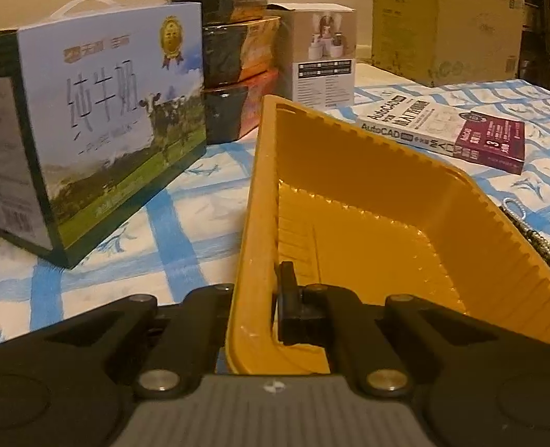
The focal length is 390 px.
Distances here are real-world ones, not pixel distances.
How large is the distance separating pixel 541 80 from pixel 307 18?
1672mm

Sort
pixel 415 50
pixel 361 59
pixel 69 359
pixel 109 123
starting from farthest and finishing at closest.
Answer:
pixel 361 59
pixel 415 50
pixel 109 123
pixel 69 359

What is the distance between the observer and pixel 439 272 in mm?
309

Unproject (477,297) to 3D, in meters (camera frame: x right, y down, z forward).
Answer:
(0.153, 0.060, 0.266)

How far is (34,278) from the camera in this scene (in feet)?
0.962

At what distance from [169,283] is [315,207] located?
136 mm

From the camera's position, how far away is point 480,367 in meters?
0.061

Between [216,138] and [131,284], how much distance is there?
29.7cm

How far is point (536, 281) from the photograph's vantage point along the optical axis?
8.43 inches

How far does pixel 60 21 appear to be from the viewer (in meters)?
0.234

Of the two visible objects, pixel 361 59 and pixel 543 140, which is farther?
pixel 361 59

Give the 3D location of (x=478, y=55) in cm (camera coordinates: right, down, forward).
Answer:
(55.8, -43.9, 87.9)

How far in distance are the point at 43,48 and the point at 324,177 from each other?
255 mm

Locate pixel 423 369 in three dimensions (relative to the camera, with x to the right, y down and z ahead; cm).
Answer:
(3.0, 3.0, 7.1)

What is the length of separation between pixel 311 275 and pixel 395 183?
5.67 inches

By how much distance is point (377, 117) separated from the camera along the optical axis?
0.579 m

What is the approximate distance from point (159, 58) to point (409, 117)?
403 millimetres

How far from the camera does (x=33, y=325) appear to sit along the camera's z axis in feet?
0.824

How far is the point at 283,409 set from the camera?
5.6 cm

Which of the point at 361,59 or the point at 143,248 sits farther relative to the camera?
the point at 361,59

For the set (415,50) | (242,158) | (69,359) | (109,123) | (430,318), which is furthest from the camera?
(415,50)

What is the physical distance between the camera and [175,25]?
0.383 m

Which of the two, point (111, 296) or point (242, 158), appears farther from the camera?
point (242, 158)
